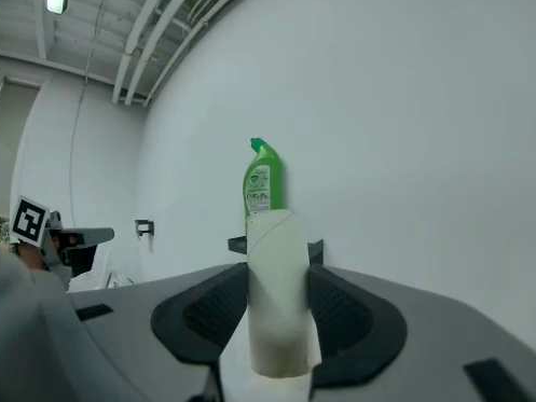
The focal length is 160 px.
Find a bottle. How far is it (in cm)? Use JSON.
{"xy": [261, 179], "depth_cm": 33.9}
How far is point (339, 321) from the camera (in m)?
0.069
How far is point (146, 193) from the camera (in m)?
1.164
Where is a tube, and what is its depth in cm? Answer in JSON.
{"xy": [279, 288], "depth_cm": 10.1}
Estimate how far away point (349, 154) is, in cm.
27.8
